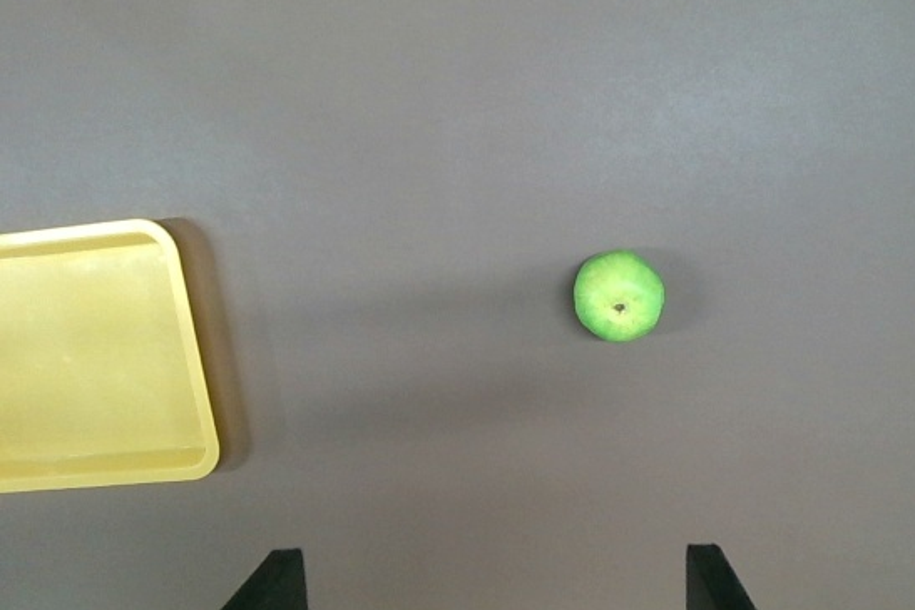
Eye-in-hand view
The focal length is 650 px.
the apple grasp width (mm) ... 76
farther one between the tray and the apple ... tray
